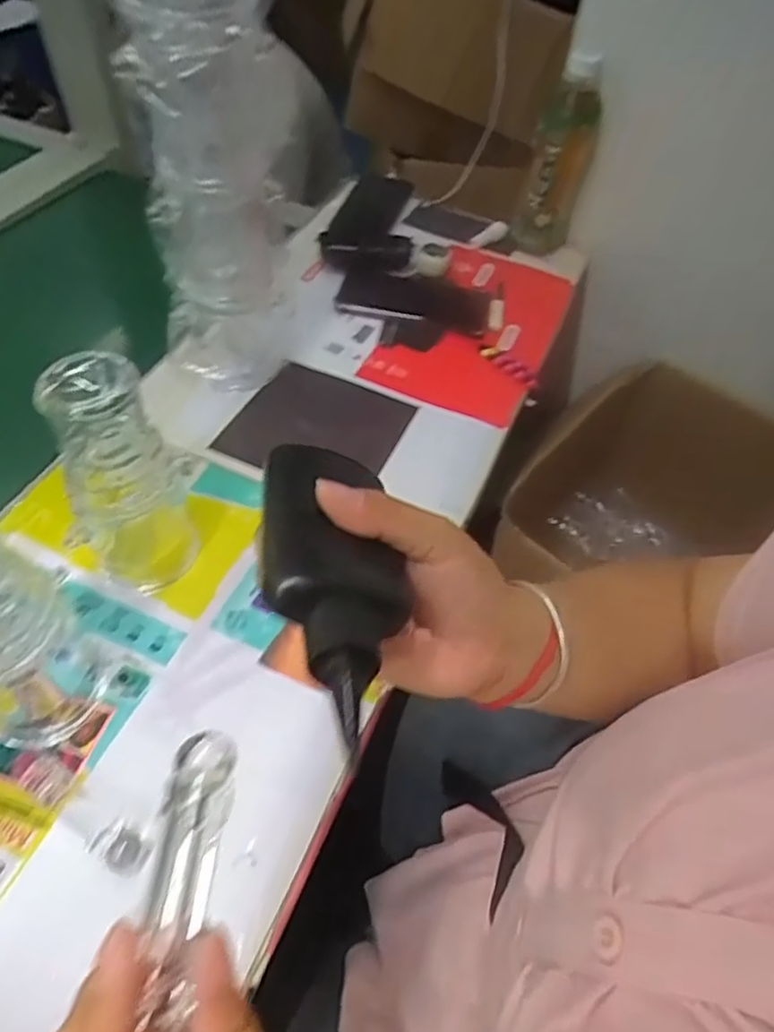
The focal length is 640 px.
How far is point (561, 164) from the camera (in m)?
0.689
